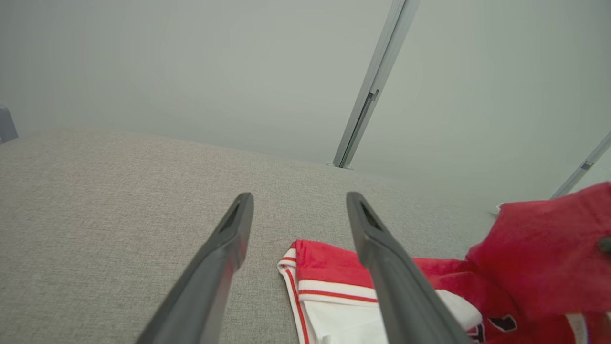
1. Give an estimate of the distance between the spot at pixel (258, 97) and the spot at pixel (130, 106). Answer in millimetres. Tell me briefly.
Around 357 millimetres, point to point.
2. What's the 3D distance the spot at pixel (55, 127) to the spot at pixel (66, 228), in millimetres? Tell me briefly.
Best guess: 277 millimetres.
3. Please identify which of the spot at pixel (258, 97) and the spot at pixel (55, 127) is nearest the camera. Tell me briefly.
The closer one is the spot at pixel (55, 127).
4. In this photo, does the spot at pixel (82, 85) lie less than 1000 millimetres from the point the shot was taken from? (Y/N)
Y
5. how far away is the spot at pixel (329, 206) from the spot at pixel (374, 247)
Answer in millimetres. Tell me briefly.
I get 266 millimetres.
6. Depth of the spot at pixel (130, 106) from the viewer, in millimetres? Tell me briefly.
It's roughly 636 millimetres from the lens.
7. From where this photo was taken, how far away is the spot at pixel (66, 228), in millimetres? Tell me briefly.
Roughly 208 millimetres.
